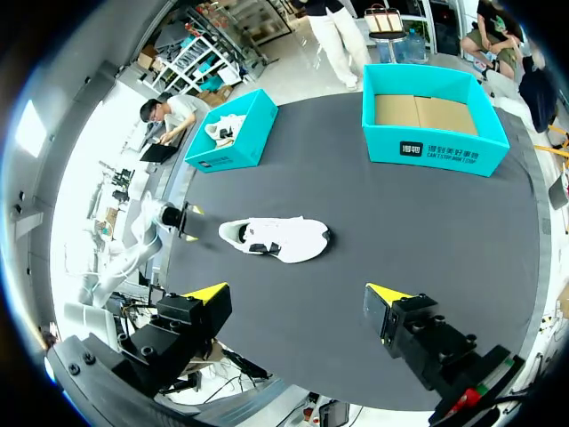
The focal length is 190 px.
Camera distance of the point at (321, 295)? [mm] It's roughly 430 mm from the lens.
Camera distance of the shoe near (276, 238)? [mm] It's roughly 476 mm from the lens.
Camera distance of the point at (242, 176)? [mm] It's roughly 680 mm from the lens.
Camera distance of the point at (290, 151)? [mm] It's roughly 605 mm from the lens.
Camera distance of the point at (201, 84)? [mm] It's roughly 2801 mm from the lens.
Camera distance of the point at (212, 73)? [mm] It's roughly 2912 mm from the lens.
